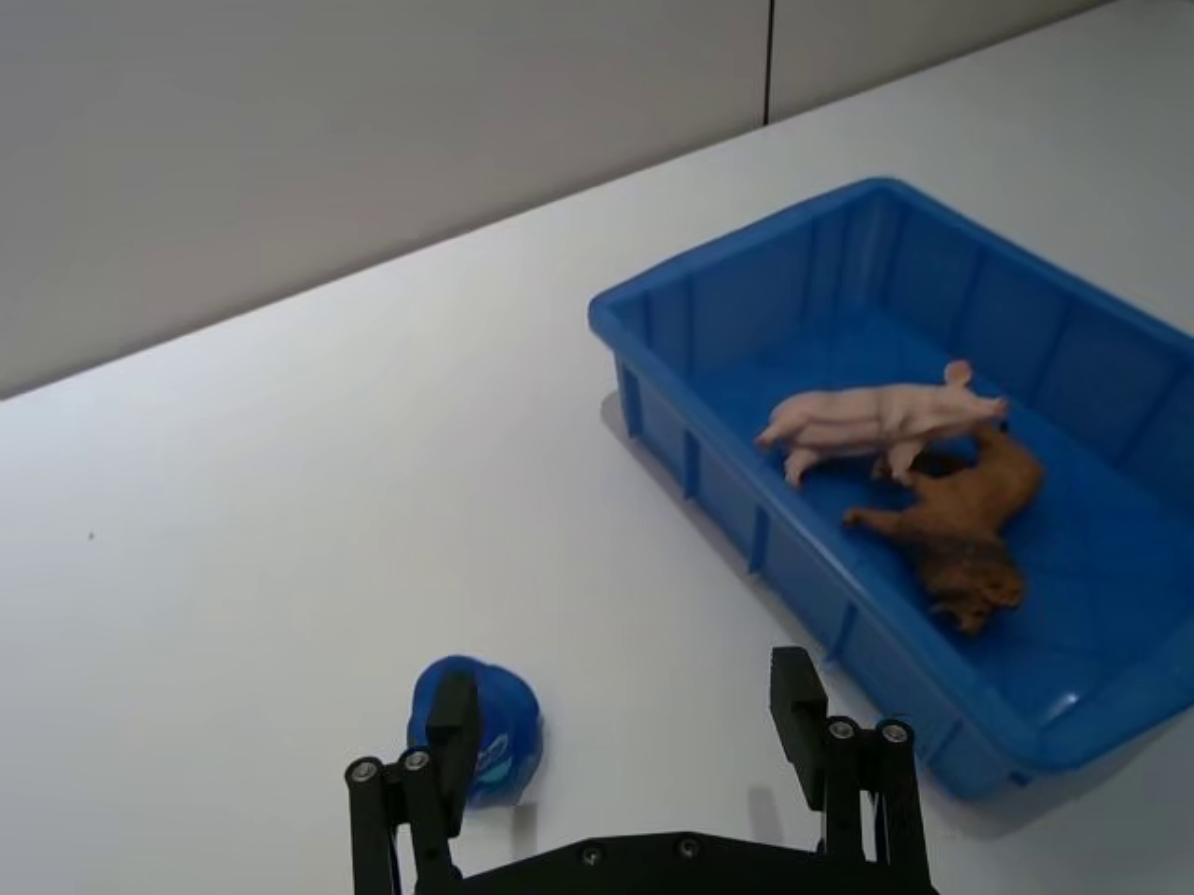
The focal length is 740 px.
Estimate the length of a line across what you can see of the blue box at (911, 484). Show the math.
Real size ~ 17.8 cm
Endpoints: (784, 598), (1116, 301)
Size in the image = sqrt((1116 - 784)**2 + (598 - 301)**2) = 445 px
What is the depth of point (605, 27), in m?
0.467
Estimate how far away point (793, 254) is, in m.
0.359
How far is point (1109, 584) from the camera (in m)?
0.285
